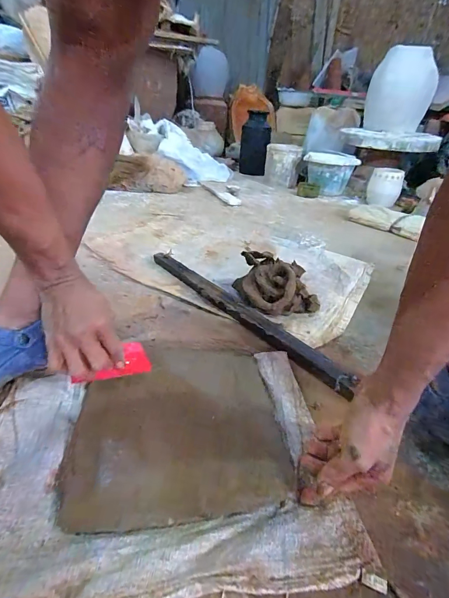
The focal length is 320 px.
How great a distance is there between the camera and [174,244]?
0.935m

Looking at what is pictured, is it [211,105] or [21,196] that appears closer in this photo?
[21,196]

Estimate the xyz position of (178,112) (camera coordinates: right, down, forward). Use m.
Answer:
(-0.293, -1.192, 2.069)

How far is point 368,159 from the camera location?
183.6cm

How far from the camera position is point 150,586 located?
0.933ft

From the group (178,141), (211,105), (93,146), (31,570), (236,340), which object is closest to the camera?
(31,570)

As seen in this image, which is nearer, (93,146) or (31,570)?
(31,570)

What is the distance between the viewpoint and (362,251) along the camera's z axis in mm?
1115

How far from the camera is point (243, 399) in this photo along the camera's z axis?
45.3 cm

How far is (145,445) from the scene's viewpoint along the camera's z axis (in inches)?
15.60

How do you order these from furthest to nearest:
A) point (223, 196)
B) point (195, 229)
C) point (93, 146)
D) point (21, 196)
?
point (223, 196)
point (195, 229)
point (93, 146)
point (21, 196)

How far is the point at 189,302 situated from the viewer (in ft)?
2.211

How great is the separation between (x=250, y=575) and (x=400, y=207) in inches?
58.22

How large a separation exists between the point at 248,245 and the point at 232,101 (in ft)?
5.688

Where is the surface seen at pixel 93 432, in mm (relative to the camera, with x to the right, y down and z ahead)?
(-163, 167, 402)

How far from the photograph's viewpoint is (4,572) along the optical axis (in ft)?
0.930

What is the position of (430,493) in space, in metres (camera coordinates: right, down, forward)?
(0.236, 0.224, 0.371)

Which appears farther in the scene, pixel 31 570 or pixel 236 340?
pixel 236 340

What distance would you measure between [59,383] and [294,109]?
243.1cm

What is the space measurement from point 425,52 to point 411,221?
33.02 inches

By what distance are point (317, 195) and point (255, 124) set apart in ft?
1.828

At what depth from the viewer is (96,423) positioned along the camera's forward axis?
41.4 centimetres

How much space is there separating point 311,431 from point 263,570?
0.167 metres
